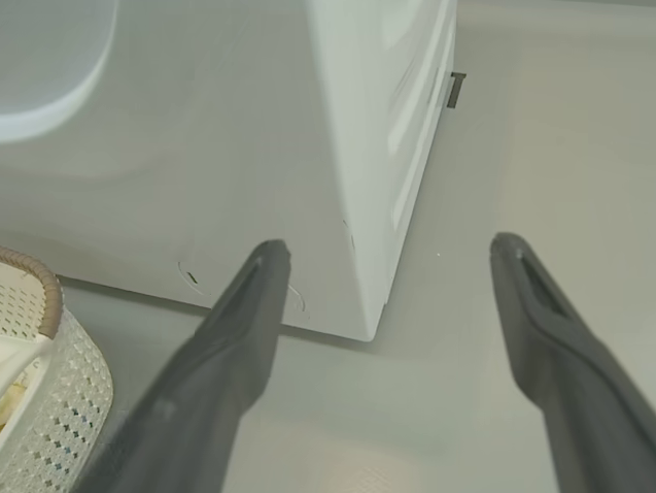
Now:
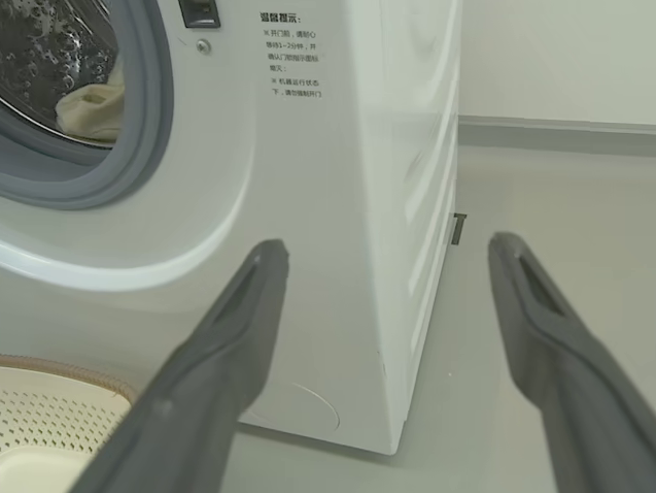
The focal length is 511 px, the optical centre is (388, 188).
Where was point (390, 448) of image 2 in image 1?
[366, 334]
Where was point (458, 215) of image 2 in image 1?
[456, 74]
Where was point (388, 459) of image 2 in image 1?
[364, 345]
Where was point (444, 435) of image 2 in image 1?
[430, 319]
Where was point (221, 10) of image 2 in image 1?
out of view
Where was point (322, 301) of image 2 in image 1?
[261, 156]
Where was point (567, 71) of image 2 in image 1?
out of view
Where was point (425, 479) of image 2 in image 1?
[407, 366]
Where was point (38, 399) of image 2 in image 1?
out of view
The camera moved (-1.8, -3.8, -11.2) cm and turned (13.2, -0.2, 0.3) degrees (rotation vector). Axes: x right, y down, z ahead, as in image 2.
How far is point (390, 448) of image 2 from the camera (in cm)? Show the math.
In image 1: (366, 334)
Lens distortion: small
Corrected for the turn = (366, 334) rotated by (-13.2, 0.2, -0.3) degrees = (367, 473)
Disparity in y = 473 - 448 = 25 px
Pixels from centre = 473 - 188 = 285 px
Depth = (focal length * move down - pixels from centre * move ahead) / disparity = (511 * (-3.8) - 285 * (-11.2)) / 25 = (-1941.8 - (-3192)) / 25 = 1250.2 / 25 = 50.0 cm
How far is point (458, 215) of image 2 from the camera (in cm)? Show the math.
In image 1: (456, 74)
Lens distortion: small
Corrected for the turn = (456, 74) rotated by (-13.2, 0.2, -0.3) degrees = (456, 193)
Disparity in y = 193 - 215 = -22 px
Pixels from centre = 193 - 188 = 5 px
Depth = (focal length * move down - pixels from centre * move ahead) / disparity = (511 * (-3.8) - 5 * (-11.2)) / (-22) = (-1941.8 - (-56)) / (-22) = -1885.8 / (-22) = 85.7 cm
